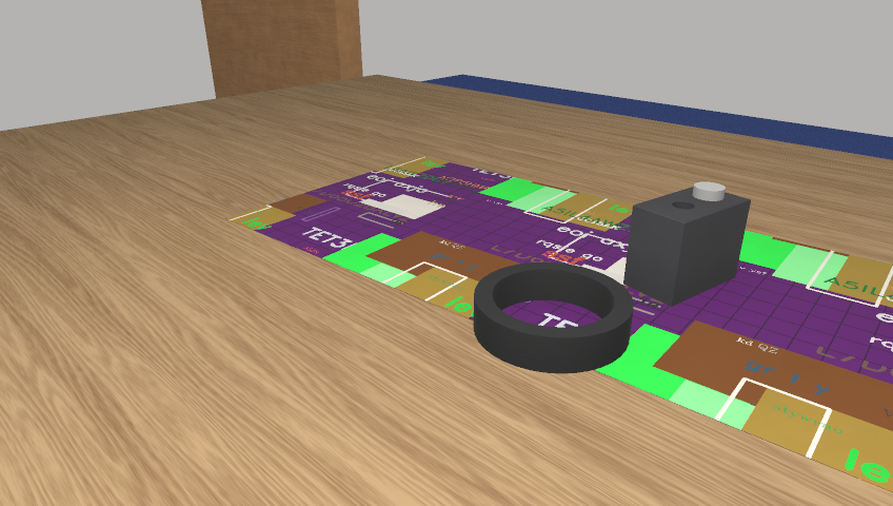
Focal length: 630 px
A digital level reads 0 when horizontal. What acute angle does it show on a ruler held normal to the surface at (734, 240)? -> Approx. 0°.
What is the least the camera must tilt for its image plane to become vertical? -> Approx. 24°.
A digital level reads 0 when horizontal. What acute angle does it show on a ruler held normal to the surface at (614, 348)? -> Approx. 0°.
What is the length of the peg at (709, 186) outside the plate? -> Approx. 0.7 cm.
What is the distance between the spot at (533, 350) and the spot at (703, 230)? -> Approx. 15.6 cm.
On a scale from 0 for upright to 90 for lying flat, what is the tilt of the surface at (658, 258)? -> Approx. 0°.
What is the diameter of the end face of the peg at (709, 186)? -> Approx. 2.1 cm.
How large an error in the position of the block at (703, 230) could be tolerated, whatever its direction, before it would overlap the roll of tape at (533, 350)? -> Approx. 3.8 cm.
